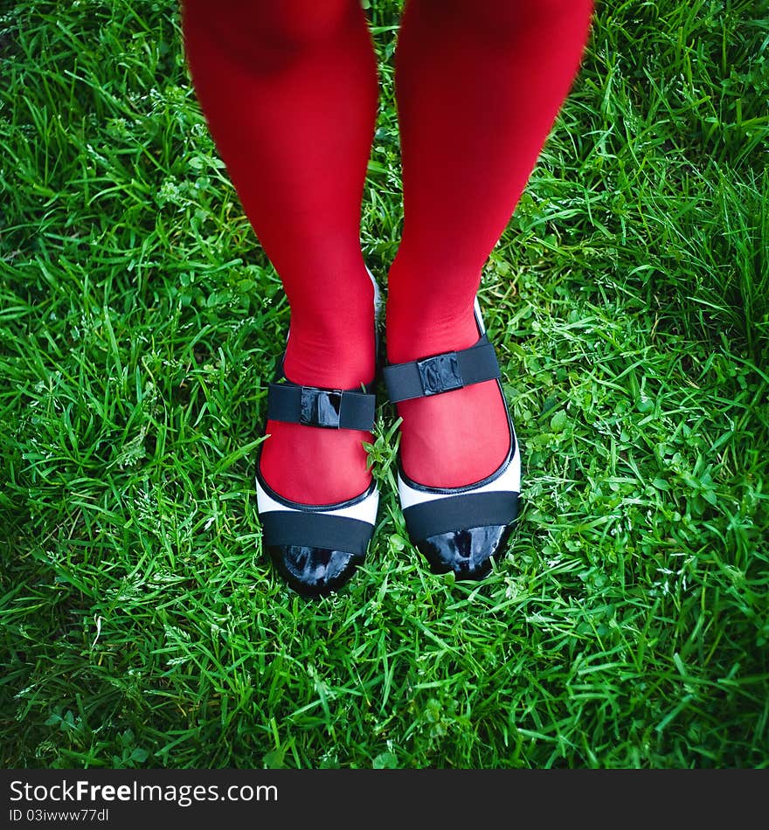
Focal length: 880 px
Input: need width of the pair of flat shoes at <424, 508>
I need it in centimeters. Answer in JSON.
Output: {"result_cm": 18.1}
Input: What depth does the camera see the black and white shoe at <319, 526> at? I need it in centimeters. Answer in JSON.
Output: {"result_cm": 61.9}
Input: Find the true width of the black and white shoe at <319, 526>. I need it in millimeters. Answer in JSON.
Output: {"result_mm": 86}
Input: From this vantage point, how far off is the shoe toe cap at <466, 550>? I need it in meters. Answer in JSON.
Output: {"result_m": 0.621}
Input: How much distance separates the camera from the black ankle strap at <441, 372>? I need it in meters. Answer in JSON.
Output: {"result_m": 0.606}
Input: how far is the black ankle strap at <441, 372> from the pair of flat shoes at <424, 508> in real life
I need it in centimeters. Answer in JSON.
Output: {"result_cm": 9.8}
